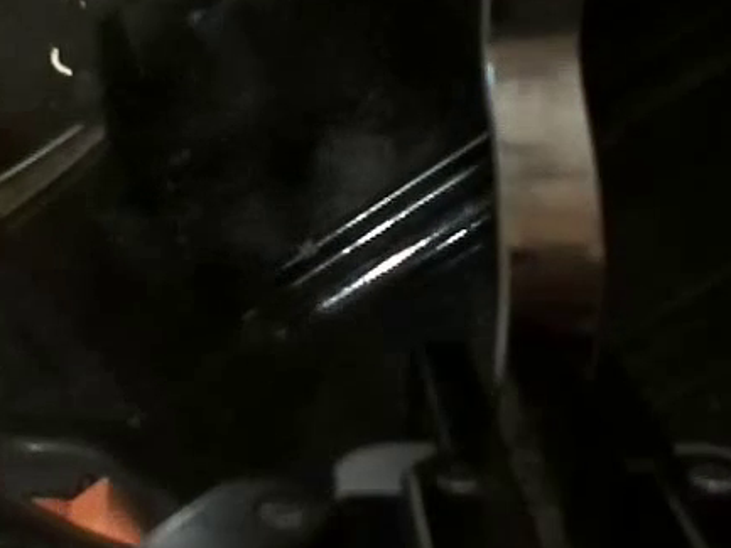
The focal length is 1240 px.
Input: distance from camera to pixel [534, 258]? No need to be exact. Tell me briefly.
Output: From the lens, pixel [534, 258] is about 0.16 m away.
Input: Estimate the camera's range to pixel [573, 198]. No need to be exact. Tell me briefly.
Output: Along the camera's viewing axis, pixel [573, 198] is 0.16 m out.
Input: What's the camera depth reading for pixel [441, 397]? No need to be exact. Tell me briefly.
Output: Pixel [441, 397] lies at roughly 0.15 m from the camera.
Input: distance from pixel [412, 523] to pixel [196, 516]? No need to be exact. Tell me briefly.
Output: The Euclidean distance from pixel [412, 523] to pixel [196, 516] measures 0.02 m.
